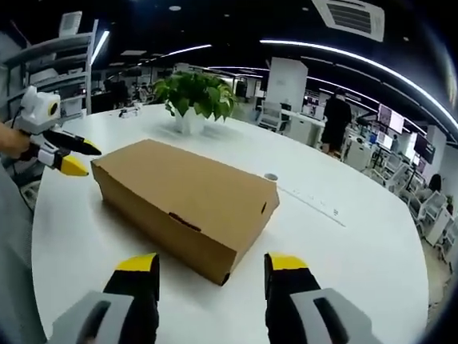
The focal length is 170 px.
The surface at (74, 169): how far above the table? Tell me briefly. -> It's 4.2 inches up.
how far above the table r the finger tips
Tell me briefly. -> The drop is 4.0 inches.
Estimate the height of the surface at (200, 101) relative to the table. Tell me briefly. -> Its height is 6.1 inches.
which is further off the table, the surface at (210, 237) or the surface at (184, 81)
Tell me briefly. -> It's the surface at (184, 81).
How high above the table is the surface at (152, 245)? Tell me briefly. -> Its height is 0.0 inches.
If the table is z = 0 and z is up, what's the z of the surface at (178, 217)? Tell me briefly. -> Its height is 3.5 inches.
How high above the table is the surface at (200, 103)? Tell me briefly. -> It's 5.8 inches up.
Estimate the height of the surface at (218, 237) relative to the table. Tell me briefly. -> It's 3.6 inches up.
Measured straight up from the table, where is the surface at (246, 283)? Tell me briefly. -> Its height is 0.0 inches.
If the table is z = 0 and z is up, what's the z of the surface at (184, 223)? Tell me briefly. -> Its height is 3.5 inches.
